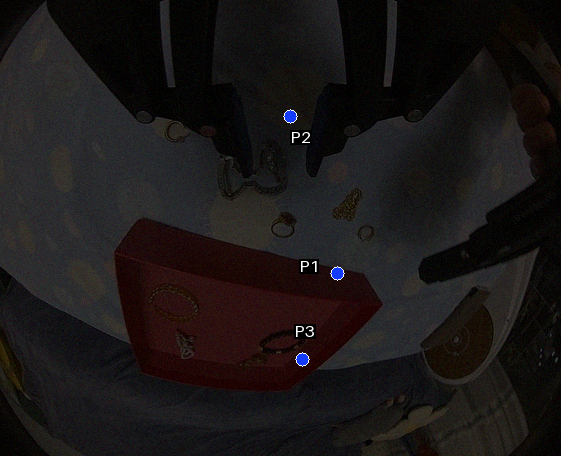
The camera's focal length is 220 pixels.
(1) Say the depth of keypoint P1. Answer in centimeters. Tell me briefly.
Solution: Maybe 20.9 cm.
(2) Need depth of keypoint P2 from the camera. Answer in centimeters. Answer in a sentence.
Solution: I'd say 14.1 cm.
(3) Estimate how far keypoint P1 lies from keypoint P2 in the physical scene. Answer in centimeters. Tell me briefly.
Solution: roughly 15.2 cm
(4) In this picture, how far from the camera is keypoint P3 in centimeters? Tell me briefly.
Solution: 28.4 cm from the camera.
